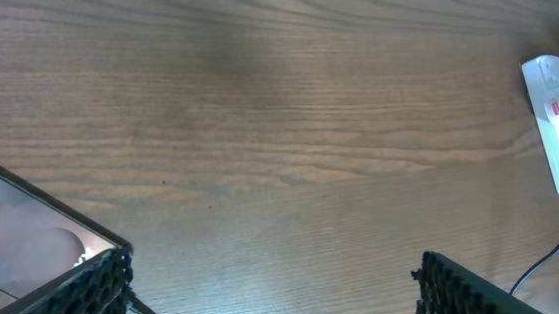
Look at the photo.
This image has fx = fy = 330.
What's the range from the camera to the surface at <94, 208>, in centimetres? 31.2 centimetres
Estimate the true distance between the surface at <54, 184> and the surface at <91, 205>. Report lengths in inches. 1.5 inches
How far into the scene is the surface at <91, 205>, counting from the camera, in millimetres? 311 millimetres
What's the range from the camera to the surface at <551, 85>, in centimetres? 47.4 centimetres
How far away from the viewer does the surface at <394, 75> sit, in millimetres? 440 millimetres
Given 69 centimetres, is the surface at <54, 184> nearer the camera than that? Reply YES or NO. YES
